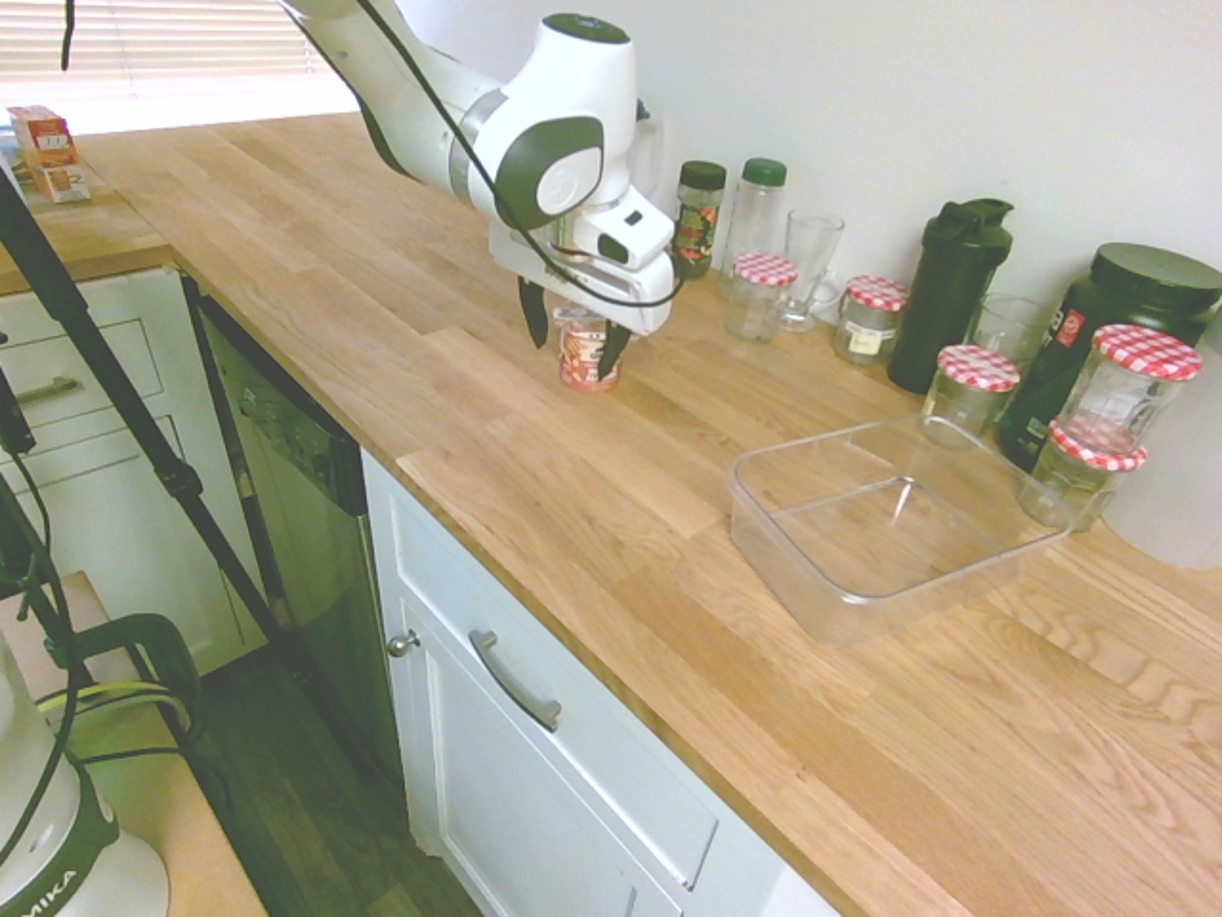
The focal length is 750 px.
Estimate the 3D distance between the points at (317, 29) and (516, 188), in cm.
15.3
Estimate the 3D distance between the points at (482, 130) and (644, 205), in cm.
18.7
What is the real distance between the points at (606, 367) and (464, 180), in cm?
28.2
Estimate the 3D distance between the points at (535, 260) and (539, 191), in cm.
19.5
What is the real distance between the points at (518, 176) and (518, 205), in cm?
2.1
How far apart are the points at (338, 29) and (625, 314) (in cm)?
33.0
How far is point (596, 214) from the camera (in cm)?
64.5
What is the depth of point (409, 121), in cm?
56.0
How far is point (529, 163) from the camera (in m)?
0.529
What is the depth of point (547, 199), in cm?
55.4
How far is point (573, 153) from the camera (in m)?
0.544
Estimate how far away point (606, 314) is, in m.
0.730
